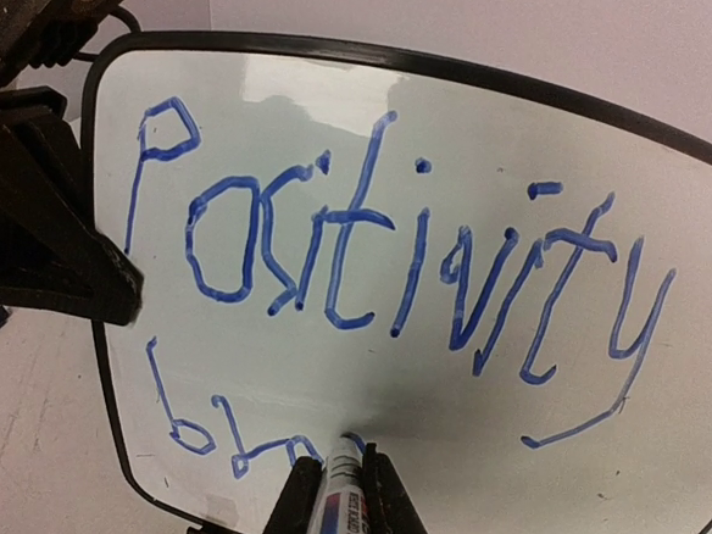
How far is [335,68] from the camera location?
0.337 feet

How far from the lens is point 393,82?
0.102 meters

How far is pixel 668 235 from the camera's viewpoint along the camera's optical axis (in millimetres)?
103

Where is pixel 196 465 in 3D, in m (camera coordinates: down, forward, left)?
(0.089, 0.165, 0.071)

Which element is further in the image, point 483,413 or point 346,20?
point 346,20

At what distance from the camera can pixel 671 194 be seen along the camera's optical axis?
9.9 cm

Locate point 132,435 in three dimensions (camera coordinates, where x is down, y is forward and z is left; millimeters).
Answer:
(79, 167, 104)

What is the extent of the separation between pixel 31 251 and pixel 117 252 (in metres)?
0.038

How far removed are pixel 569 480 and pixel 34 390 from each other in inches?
12.78

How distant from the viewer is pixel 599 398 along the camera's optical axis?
0.407 ft

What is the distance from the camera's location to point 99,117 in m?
0.116

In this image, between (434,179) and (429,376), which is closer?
(434,179)

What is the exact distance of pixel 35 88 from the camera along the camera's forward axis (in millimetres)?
144

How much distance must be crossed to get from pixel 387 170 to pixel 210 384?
0.100 metres

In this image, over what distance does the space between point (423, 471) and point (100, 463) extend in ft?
0.648

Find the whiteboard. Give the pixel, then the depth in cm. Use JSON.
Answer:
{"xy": [324, 127], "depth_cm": 10.9}

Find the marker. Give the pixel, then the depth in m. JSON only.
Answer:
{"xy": [345, 456], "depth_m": 0.098}

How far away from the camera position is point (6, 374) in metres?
0.231

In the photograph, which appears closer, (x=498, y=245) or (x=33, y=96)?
(x=498, y=245)
